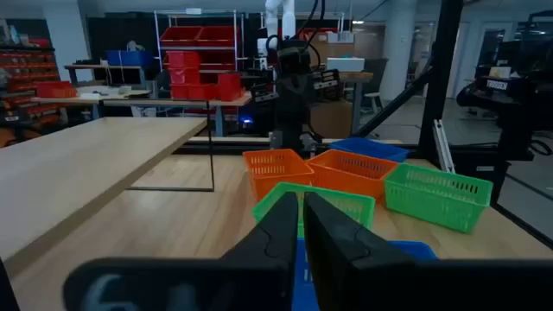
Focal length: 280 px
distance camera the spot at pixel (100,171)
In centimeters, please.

27.5 centimeters

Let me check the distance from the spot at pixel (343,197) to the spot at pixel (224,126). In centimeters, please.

247.9 centimeters

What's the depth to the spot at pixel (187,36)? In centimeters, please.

434.4 centimeters

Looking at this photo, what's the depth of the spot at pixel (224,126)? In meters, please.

2.792 meters

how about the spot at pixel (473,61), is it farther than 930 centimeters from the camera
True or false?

False

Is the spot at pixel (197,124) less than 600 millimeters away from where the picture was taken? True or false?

True

